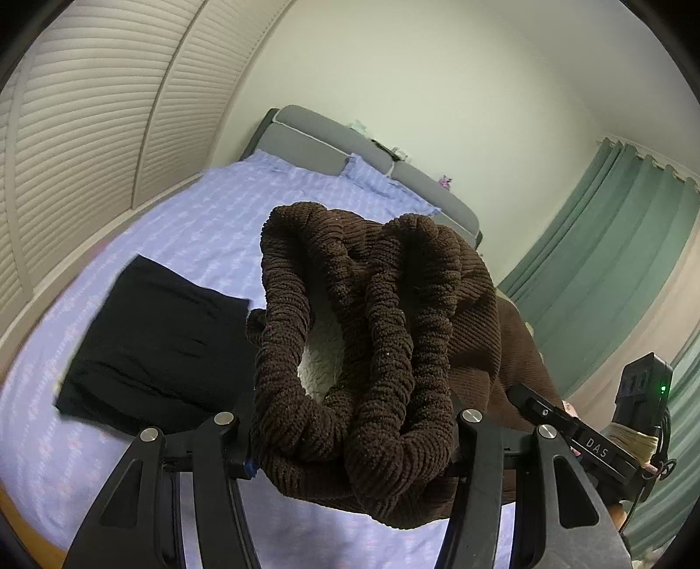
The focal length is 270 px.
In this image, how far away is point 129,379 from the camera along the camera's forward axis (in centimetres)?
25.6

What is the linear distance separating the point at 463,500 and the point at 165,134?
183.7cm

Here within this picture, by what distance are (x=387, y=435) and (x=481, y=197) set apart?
245.3 centimetres

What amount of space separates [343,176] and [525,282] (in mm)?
1806

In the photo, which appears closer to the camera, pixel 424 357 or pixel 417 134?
pixel 424 357

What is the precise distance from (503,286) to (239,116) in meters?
2.87

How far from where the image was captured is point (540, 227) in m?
2.09

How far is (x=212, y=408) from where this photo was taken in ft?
1.03

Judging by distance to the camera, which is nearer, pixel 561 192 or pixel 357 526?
pixel 357 526

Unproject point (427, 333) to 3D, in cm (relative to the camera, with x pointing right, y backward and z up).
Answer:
(2.5, -8.3, -1.1)

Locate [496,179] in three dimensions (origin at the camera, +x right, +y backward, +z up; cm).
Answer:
(129.0, -191.5, 102.6)

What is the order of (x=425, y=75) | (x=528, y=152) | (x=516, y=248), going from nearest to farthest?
1. (x=425, y=75)
2. (x=528, y=152)
3. (x=516, y=248)

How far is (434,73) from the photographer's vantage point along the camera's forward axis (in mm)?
1460

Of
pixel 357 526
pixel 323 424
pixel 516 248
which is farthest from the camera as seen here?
pixel 516 248

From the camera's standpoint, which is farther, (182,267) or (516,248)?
(516,248)

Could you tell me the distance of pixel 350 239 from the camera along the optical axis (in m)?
0.09

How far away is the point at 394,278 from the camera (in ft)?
0.29

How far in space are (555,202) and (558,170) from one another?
322 millimetres

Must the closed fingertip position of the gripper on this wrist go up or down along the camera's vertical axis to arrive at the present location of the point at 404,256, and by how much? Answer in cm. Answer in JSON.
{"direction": "up", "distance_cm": 4.9}

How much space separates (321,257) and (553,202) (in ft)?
9.39

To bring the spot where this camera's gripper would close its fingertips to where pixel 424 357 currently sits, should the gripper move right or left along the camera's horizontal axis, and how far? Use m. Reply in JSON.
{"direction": "right", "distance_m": 0.024}

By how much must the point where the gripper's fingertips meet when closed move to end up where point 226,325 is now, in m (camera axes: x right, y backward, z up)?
(-0.194, -0.271, -0.010)

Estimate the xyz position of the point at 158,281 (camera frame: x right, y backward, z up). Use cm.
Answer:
(-32.7, -38.3, 2.8)

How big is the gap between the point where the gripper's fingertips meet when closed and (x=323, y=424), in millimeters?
61

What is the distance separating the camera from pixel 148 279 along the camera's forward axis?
1.227 ft

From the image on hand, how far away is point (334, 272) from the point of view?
0.09 metres

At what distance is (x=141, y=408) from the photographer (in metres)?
0.25
